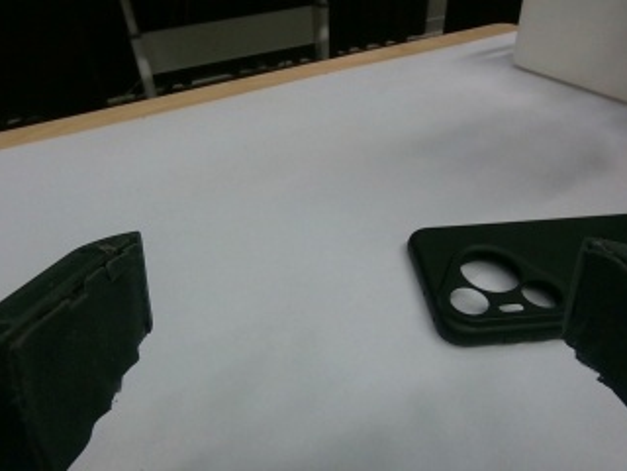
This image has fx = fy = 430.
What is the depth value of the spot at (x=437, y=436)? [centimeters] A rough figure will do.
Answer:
16 centimeters.
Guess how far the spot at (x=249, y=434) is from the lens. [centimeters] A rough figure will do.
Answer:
17 centimeters.
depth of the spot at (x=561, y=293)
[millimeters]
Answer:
198 millimeters.
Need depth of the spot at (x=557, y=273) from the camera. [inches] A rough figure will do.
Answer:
8 inches.
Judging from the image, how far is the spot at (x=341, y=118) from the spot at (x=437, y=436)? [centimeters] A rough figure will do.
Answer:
29 centimeters.
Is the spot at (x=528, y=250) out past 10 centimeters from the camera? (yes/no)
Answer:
Yes.
